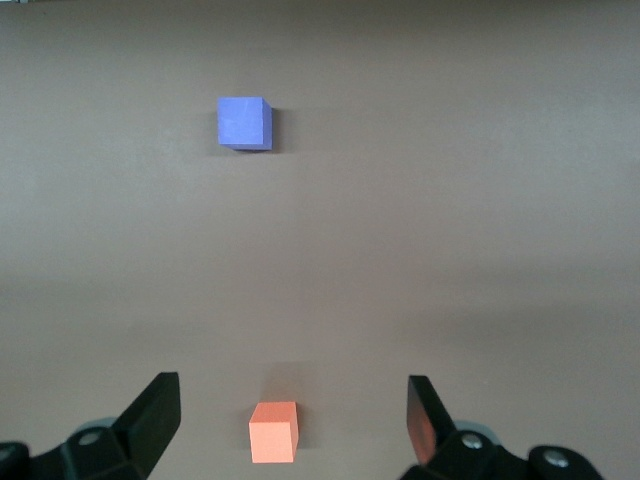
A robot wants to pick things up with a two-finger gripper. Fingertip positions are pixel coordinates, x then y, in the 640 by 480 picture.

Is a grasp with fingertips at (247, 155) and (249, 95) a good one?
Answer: Yes

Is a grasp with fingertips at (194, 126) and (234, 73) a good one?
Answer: No

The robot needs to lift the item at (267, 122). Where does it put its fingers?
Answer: [[228, 152], [266, 97]]

